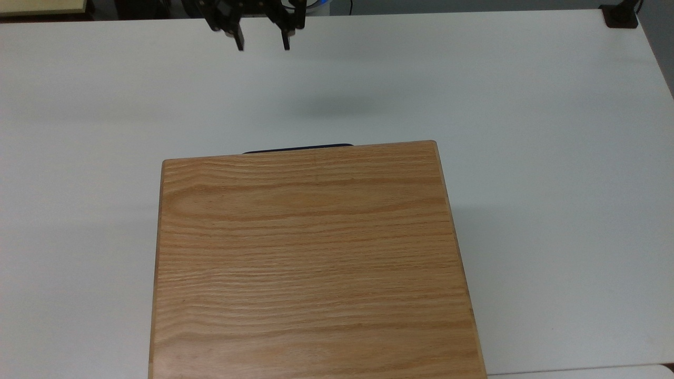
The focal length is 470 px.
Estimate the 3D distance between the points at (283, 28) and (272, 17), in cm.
2.8
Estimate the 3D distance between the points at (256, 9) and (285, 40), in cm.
6.7
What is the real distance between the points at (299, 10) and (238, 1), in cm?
7.6
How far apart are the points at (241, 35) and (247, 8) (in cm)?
7.3
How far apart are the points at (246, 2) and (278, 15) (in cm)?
4.3
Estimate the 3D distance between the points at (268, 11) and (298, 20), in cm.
4.2
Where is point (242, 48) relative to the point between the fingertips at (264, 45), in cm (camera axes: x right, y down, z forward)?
-3.0, 0.7, -0.8
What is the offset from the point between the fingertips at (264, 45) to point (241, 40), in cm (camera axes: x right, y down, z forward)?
-3.0, -0.2, -1.2
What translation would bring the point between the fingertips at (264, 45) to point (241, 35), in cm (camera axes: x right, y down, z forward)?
-3.0, -1.0, -1.2
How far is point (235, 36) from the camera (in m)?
0.647
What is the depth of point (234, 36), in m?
0.646
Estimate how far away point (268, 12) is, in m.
0.597
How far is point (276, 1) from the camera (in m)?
0.588
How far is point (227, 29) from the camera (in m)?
0.632
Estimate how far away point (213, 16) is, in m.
0.609
